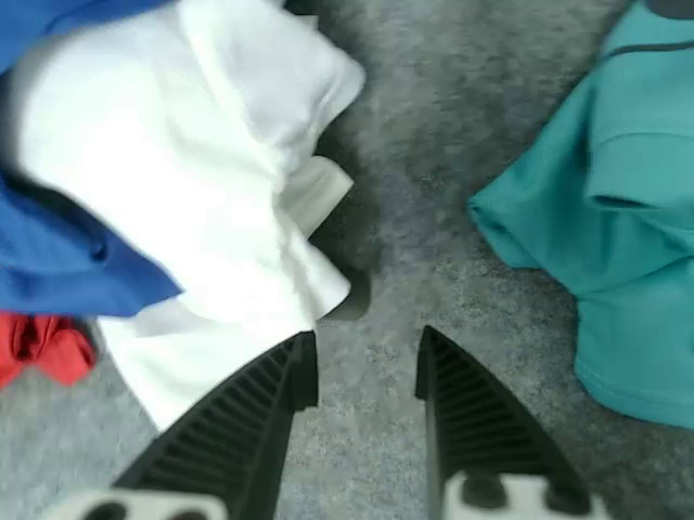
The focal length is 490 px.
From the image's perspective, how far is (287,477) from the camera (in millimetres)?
228

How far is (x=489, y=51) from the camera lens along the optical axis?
0.211 metres

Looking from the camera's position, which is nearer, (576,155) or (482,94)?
(576,155)

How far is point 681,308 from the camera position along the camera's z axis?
0.182 m

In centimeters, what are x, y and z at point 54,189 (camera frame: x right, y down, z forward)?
(-8.3, -2.1, 14.0)

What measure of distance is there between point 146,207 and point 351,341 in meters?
0.114

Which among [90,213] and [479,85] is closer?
[90,213]

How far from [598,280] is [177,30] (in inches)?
6.61

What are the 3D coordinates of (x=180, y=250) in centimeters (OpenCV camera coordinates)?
(-5.0, -0.3, 14.9)

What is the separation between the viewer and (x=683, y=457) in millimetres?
204

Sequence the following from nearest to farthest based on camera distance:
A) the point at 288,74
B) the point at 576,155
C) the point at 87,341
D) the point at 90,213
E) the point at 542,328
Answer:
the point at 90,213 → the point at 288,74 → the point at 576,155 → the point at 542,328 → the point at 87,341

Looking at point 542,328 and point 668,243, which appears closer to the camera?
point 668,243

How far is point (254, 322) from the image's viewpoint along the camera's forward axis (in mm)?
163

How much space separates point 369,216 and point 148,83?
10.9 centimetres

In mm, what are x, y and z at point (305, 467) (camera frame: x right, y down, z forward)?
(-18, 95, 226)

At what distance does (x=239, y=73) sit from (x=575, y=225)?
133 mm

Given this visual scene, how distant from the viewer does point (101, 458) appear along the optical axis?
24.3cm

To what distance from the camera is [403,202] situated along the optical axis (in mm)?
218

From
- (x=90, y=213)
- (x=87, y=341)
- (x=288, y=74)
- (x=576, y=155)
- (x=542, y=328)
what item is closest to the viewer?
(x=90, y=213)

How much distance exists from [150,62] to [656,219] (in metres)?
0.170

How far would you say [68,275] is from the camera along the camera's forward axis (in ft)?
0.551

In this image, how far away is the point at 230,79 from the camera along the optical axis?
0.492 feet

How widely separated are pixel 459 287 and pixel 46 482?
0.228 metres
